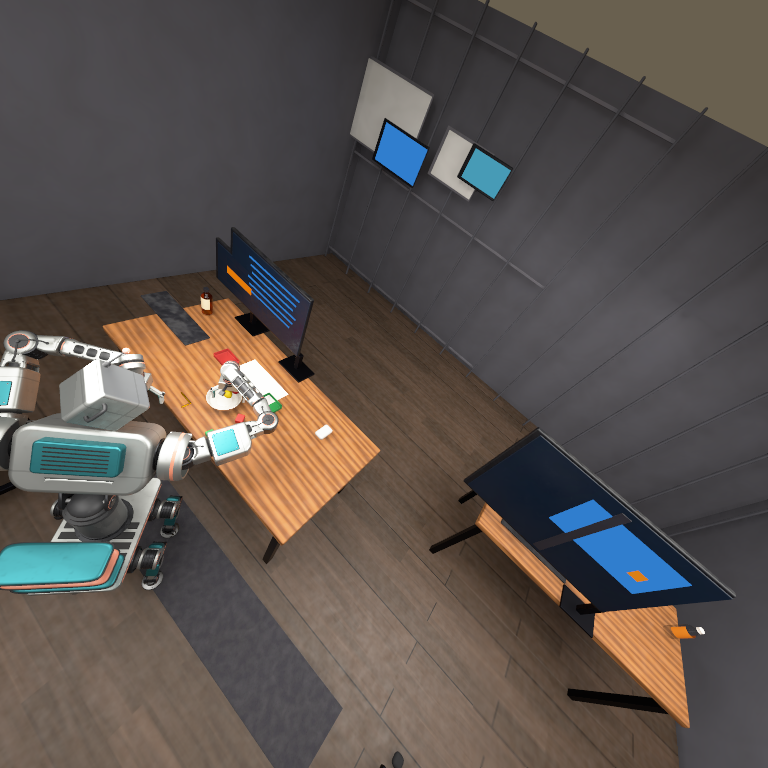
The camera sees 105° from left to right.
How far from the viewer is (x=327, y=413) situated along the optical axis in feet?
6.371

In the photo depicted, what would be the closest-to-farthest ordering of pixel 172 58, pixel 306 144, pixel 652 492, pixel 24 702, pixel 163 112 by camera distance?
pixel 24 702, pixel 172 58, pixel 163 112, pixel 306 144, pixel 652 492

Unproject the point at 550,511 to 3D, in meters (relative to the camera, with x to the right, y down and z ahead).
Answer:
(0.867, 0.664, 1.528)

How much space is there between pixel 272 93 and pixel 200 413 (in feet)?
10.033

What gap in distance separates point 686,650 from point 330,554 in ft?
10.642

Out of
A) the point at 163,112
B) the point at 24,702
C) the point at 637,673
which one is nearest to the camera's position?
the point at 24,702

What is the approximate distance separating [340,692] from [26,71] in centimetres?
405.6

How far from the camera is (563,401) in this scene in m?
3.695

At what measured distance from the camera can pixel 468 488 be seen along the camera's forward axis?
2.929m

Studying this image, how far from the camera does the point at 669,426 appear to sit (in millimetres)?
3155

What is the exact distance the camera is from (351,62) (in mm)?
3043

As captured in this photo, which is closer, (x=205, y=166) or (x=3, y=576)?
(x=3, y=576)

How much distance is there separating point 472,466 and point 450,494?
0.485 meters

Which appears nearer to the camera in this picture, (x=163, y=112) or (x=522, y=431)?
(x=163, y=112)

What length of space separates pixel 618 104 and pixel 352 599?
438.4 cm

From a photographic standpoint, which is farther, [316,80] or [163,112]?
[316,80]

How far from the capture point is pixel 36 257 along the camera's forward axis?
230.6cm

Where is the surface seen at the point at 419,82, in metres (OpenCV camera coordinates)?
(0.387, -3.287, 3.198)

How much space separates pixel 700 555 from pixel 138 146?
639.5 centimetres

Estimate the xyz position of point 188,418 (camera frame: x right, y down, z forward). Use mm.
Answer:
(-1051, 185, 1576)

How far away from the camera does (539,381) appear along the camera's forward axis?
376.7 cm

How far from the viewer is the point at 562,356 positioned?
3.488 meters

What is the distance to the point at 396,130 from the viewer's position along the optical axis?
3.170 metres
